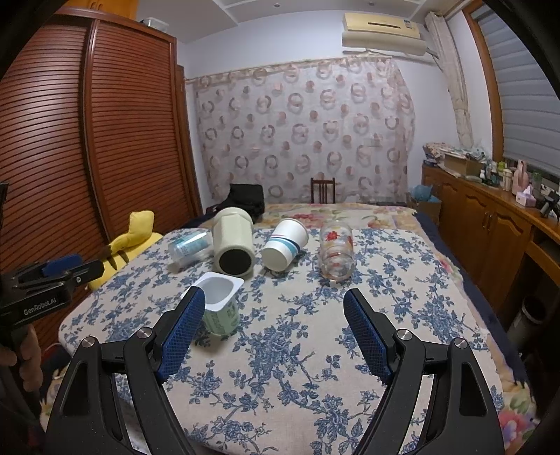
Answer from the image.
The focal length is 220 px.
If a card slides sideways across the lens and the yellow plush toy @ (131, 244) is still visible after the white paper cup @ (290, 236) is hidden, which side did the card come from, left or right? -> Right
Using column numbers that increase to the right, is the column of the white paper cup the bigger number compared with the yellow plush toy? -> Yes
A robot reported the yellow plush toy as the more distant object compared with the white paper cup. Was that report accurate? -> Yes
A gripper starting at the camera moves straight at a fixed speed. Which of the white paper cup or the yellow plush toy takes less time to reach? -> The white paper cup
